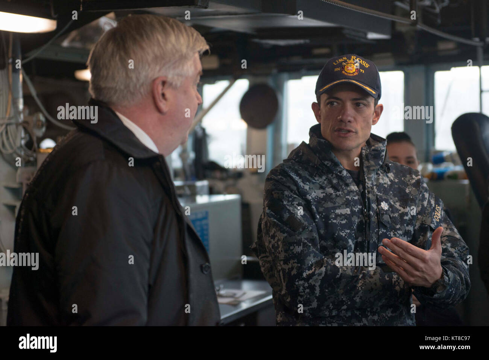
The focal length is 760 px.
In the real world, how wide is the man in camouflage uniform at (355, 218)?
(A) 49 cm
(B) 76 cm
A

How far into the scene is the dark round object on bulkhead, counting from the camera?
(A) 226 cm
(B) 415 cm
B

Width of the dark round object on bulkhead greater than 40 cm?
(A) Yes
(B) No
B

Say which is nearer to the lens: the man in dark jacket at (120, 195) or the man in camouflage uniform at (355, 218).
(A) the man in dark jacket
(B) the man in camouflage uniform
A

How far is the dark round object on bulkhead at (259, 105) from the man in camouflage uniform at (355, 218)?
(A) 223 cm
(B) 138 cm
A

